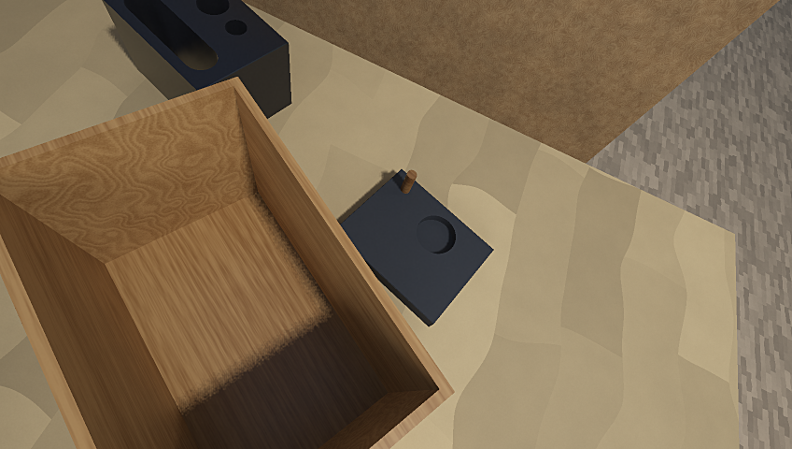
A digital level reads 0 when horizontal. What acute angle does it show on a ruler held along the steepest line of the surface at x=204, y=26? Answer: About 0 deg.
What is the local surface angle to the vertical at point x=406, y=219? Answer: About 90 deg.
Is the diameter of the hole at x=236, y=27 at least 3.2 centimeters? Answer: No.
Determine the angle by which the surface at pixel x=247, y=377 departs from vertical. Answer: About 90 deg.
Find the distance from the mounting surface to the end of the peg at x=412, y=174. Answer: About 2.4 centimeters.
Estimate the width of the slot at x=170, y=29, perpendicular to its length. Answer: About 2.2 centimeters.
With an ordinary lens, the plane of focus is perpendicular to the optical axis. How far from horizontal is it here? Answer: About 26 deg.
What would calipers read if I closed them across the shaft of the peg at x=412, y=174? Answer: About 0.8 centimeters.
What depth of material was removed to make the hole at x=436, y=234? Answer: About 0.8 centimeters.
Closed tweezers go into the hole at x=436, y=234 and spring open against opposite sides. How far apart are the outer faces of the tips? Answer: About 3.3 centimeters.
